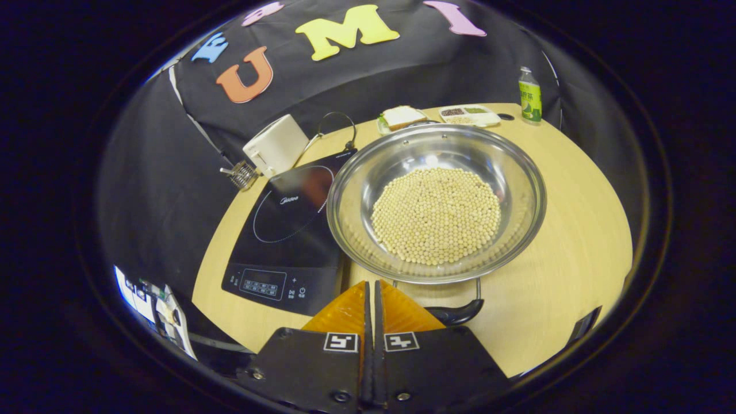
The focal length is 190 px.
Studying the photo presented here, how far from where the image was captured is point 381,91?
58.7 centimetres

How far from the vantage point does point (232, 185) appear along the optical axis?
864mm

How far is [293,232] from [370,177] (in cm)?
16.4

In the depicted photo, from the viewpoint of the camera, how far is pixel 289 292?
8.14 inches

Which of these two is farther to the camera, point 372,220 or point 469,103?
point 469,103

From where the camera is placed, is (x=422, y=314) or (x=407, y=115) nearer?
(x=422, y=314)

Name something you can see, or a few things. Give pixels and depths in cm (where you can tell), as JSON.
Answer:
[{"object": "cooktop", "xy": [287, 230], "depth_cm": 28.6}, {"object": "table", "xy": [575, 230]}]

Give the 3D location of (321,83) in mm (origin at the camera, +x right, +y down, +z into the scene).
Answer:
(-196, -591, 558)

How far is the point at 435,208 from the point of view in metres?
0.250

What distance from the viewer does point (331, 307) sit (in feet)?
0.335

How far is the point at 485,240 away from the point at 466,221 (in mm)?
41

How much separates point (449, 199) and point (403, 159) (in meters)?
0.116

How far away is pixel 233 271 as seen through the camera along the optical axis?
265mm

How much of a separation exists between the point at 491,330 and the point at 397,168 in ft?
1.030

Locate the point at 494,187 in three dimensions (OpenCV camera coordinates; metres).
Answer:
(0.185, -0.040, 0.229)

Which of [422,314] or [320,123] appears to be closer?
[422,314]

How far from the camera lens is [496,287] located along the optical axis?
167 mm

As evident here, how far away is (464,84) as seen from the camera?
1.641ft
